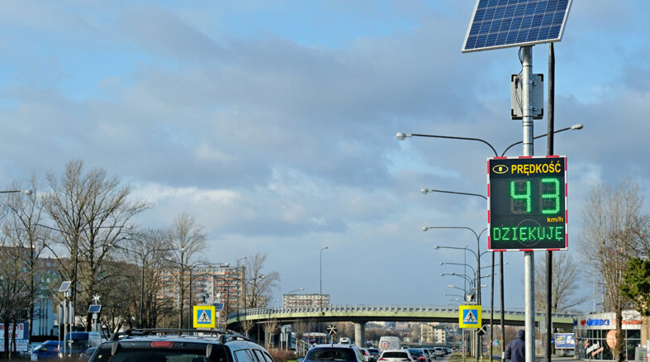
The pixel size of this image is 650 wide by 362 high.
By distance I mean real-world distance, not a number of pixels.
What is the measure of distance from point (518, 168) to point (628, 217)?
59.4 metres

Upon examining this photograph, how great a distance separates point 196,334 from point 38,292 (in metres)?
65.8

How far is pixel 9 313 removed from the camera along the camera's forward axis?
58712mm

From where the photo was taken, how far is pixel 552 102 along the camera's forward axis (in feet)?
67.1

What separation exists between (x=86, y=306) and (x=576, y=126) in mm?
45788

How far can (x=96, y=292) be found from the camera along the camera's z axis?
63839mm

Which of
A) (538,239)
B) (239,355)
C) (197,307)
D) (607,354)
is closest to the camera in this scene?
(239,355)

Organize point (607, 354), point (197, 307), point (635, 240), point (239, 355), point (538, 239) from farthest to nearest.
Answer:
point (607, 354) → point (635, 240) → point (197, 307) → point (538, 239) → point (239, 355)

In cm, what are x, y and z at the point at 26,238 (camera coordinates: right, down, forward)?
(-2418, 464, 6724)

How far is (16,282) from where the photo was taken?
2441 inches

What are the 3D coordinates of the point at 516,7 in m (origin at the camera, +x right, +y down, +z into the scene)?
(3.56, -3.23, 15.47)

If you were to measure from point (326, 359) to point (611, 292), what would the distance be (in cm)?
5228

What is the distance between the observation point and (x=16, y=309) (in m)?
60.9

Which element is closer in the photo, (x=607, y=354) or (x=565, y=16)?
(x=565, y=16)

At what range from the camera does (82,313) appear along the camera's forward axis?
252 feet

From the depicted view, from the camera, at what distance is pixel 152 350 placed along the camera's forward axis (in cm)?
841

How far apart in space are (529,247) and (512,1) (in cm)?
512

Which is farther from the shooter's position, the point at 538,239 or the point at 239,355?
the point at 538,239

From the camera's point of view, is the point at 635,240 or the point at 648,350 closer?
the point at 648,350

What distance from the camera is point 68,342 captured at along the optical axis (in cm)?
4319

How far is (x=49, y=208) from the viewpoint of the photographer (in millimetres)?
62928

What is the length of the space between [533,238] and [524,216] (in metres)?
0.37

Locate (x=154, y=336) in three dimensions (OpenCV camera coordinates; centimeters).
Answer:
(-185, 168, 898)
